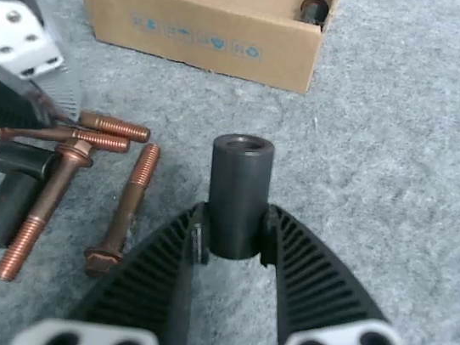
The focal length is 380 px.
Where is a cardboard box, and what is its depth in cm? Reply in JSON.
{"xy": [203, 31], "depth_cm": 22.8}
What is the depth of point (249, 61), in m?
0.238
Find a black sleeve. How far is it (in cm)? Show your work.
Pixel: (242, 183)
Edge pixels: (231, 259), (245, 134)
Apparent span = sqrt((245 - 231)^2 + (259 - 134)^2) = 126 px
Real span ≈ 3.8 cm
Distance from the camera = focal length * real span / apparent span = 380 * 3.8 / 126 = 11.5 cm
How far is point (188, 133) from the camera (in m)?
0.226
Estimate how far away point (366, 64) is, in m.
0.270
